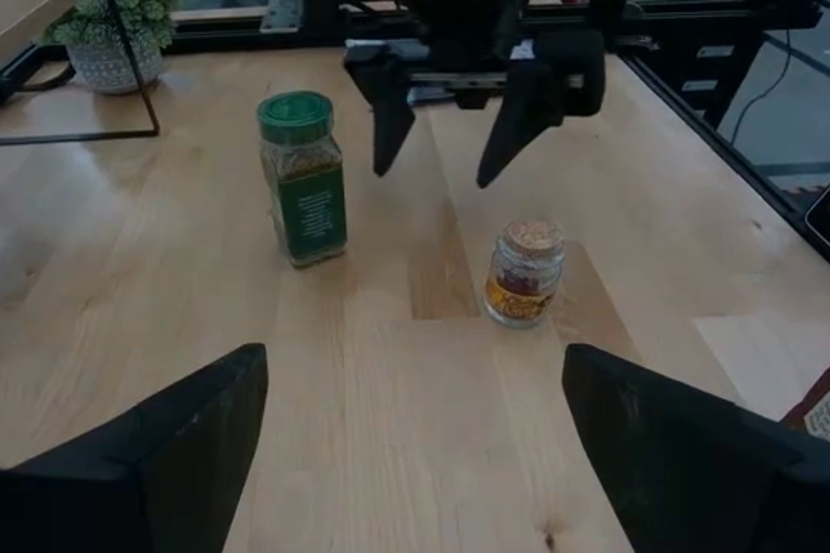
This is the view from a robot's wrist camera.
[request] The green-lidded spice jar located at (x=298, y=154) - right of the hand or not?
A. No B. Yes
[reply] A.
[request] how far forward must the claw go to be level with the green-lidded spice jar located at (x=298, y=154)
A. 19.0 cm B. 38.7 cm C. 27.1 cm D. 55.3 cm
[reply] A.
